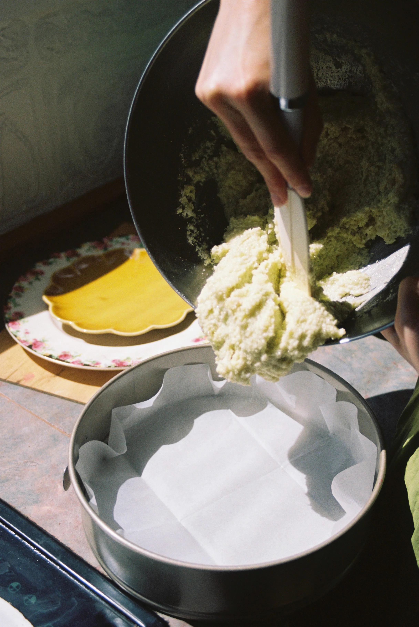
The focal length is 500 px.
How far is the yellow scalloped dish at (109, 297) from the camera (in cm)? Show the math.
Edge pixels: (43, 295), (192, 309)
Actual size ~ 25.8 cm
Size in pixels = sqrt((192 - 43)**2 + (309 - 295)**2) = 150 px
Depth = focal length * actual size / size in pixels = 500 * 25.8 / 150 = 86.0 cm
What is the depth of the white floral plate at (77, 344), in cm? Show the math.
Edge pixels: (5, 326), (199, 326)
Actual size ~ 30.2 cm
Size in pixels = 199 - 5 = 194 px
Depth = focal length * actual size / size in pixels = 500 * 30.2 / 194 = 77.8 cm
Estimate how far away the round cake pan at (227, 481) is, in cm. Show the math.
Edge pixels: (69, 473), (385, 473)
Actual size ~ 26.4 cm
Size in pixels = 385 - 69 = 316 px
Depth = focal length * actual size / size in pixels = 500 * 26.4 / 316 = 41.8 cm
